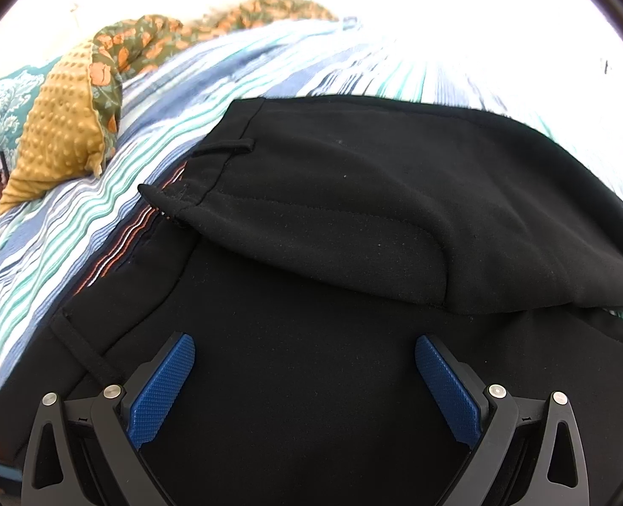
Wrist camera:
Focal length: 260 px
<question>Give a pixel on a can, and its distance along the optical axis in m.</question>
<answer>not found</answer>
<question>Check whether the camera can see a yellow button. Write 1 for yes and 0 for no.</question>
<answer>0</answer>
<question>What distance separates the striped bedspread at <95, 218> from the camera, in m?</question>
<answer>0.154</answer>
